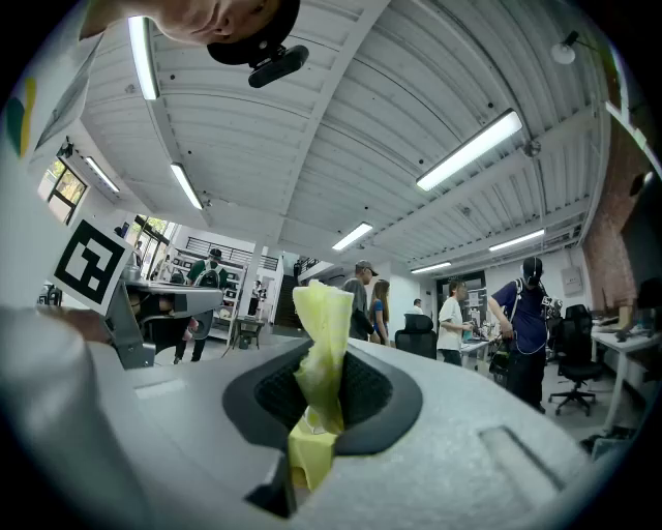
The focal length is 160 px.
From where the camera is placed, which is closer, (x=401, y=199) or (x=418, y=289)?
(x=401, y=199)

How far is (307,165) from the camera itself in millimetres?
1873

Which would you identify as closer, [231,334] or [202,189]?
[202,189]

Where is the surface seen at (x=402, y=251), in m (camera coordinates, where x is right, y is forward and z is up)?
(2.061, 3.969, 0.286)

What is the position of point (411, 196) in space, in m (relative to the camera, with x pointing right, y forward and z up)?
(1.287, 2.110, 0.997)

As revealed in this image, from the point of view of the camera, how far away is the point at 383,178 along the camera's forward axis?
191.2cm

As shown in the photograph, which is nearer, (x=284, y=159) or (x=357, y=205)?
(x=284, y=159)

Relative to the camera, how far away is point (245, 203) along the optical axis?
2817 millimetres

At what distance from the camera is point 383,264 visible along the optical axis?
4754 millimetres

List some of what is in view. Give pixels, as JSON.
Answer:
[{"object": "cloth", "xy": [323, 342]}]

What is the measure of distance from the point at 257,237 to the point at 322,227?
76.55 inches

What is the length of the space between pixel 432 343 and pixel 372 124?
7.282ft

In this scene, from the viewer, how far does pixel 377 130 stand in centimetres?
131.0

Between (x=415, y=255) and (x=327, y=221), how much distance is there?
2756mm

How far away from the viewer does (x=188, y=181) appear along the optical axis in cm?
175.3

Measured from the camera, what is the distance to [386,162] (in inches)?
65.29

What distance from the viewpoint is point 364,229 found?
2.49m

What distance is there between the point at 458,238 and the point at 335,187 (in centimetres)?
297.7
